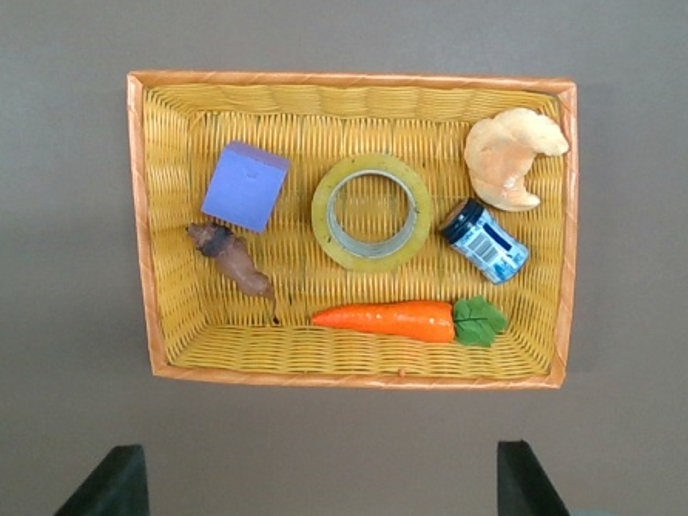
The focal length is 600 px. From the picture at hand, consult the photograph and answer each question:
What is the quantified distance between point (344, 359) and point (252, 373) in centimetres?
8.9

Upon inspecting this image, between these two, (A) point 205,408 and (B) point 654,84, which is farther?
(A) point 205,408

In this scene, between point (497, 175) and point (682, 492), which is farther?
point (682, 492)

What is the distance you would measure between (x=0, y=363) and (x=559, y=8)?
672 millimetres

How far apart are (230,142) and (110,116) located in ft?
0.446

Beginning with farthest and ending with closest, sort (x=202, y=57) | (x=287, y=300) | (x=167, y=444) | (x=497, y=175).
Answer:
(x=167, y=444) > (x=287, y=300) > (x=202, y=57) > (x=497, y=175)

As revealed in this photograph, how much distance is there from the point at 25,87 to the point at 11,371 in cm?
29.7

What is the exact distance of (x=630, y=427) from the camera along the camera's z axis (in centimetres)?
62.8

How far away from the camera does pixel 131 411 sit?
0.650 meters

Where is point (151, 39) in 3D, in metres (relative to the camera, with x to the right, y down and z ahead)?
(-0.184, -0.210, 0.569)

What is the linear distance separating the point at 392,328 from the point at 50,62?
0.423m

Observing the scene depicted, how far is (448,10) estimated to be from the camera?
0.550m

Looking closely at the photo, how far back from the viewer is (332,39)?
1.841 feet

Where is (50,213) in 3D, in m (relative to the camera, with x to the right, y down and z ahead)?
(-0.298, -0.045, 0.610)

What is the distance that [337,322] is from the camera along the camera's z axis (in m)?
0.603

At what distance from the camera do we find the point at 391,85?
1.668 ft

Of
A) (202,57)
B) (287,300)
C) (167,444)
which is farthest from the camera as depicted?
(167,444)

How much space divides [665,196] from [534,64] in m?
0.186

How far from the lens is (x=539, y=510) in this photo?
0.383 ft

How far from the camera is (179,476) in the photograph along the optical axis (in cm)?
66.3

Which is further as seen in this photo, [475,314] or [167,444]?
[167,444]

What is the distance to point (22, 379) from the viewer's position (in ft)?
2.127

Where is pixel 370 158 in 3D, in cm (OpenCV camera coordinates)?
(2.5, -9.0, 53.6)
